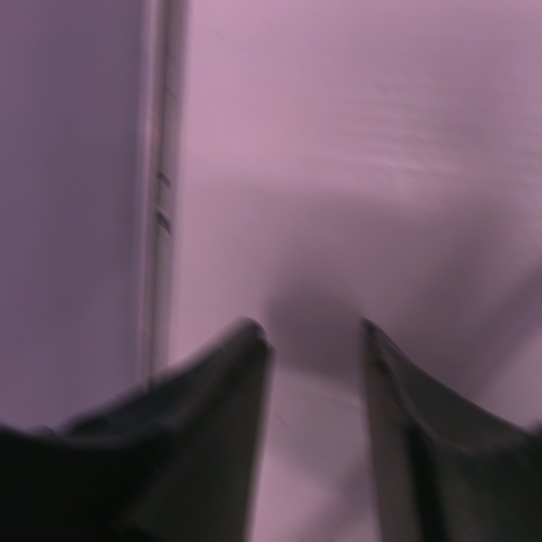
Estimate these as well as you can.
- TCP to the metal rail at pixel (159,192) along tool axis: 1.7 in
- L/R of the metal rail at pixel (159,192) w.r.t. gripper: left
